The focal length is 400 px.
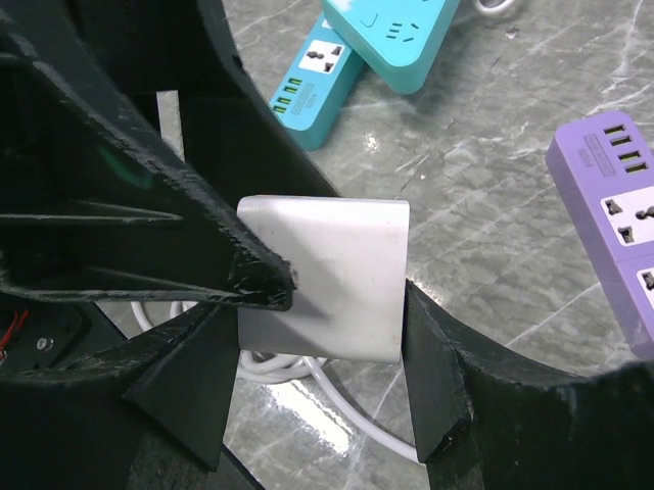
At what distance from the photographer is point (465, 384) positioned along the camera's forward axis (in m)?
0.076

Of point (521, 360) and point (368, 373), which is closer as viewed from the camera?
point (521, 360)

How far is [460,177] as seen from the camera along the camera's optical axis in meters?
0.317

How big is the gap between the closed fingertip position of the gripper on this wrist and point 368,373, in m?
0.153

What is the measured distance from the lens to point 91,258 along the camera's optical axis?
0.381 feet

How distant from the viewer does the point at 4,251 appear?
0.338 feet

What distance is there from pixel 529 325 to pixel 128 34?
0.883ft

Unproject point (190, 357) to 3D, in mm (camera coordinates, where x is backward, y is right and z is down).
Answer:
(-98, -35, 28)

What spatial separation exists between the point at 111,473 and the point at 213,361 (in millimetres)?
46

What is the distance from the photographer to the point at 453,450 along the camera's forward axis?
0.277ft

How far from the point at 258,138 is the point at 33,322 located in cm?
34.5

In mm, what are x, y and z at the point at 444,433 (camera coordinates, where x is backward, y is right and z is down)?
(-90, 24, 43)

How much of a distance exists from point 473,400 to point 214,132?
0.456 ft

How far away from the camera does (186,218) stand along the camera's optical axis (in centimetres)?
10.3

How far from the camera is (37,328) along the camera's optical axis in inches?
14.32

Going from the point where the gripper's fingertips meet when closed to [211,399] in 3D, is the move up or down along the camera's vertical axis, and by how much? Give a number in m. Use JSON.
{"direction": "down", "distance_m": 0.026}

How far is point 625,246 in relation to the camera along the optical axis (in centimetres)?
23.8

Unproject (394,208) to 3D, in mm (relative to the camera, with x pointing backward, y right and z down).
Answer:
(-124, 18, -10)

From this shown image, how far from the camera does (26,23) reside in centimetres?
8.5

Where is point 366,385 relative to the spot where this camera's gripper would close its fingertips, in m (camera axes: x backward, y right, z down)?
(-0.129, 0.027, 0.081)

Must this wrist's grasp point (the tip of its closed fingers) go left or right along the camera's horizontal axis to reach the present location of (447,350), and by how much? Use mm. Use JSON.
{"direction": "right", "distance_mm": 30}

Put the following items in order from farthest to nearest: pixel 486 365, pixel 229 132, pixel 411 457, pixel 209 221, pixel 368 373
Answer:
1. pixel 368 373
2. pixel 411 457
3. pixel 229 132
4. pixel 209 221
5. pixel 486 365

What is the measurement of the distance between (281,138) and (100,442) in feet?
0.396

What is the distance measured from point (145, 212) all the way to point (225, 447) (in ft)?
0.799

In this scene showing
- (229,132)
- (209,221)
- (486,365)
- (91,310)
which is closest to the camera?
(486,365)

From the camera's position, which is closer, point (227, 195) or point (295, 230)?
point (295, 230)

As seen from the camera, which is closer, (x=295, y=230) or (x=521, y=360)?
(x=521, y=360)
